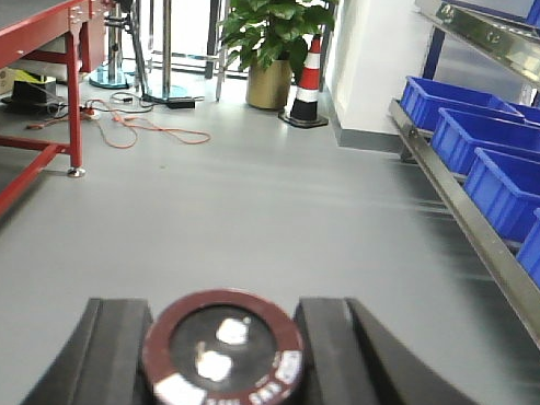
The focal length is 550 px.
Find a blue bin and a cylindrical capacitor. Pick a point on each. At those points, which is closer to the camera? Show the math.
Blue bin: at (505, 185), depth ≈ 165.2 cm
Cylindrical capacitor: at (223, 350), depth ≈ 9.8 cm
Depths: 9.8 < 165.2
Closer to the camera: cylindrical capacitor
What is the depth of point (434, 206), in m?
2.485
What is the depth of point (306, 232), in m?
2.205
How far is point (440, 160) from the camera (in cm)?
209.8
